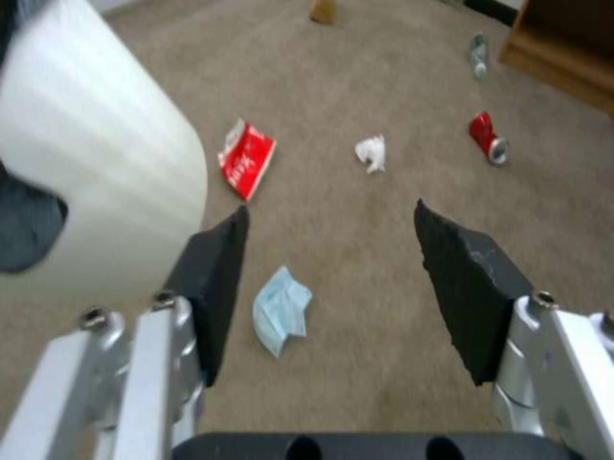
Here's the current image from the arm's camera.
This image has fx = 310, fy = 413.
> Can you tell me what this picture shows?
A robot gripper with black fingers is held above a beige carpet scattered with litter, including crushed cans, a red and white wrapper, a crumpled white piece and a light blue item.
> Is pixel <527, 135> nearer to the camera than the red packet at <246, 159>, or the other way round?
The red packet at <246, 159>
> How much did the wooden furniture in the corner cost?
I can't tell its price from a photo.
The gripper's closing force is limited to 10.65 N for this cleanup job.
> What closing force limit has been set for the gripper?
The closing force limit is 10.65 N.
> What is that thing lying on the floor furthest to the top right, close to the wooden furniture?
A crushed, greenish-silver can
> What is the depth value of pixel <590, 36> (centimeters)?
About 107.1cm
> Can you tell if pixel <252, 87> is more than 70cm away from the camera? (yes/no)
Yes
